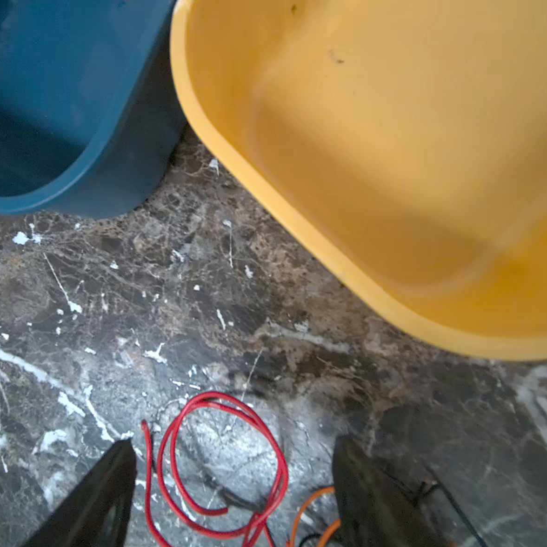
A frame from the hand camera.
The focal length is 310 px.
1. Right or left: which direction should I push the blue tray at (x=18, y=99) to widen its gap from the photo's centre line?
left
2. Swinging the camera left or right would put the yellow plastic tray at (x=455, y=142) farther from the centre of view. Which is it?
left
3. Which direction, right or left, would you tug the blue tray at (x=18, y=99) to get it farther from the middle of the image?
left
